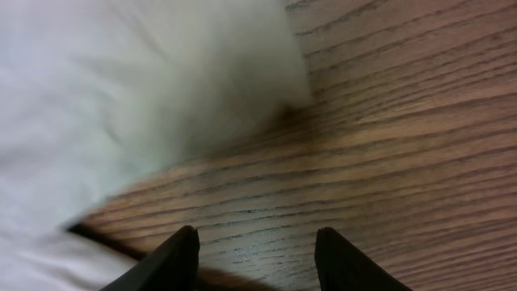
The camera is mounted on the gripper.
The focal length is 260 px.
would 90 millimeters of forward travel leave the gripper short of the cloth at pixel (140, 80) No
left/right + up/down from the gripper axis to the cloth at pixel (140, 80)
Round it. Left: 5 centimeters, then up: 5 centimeters
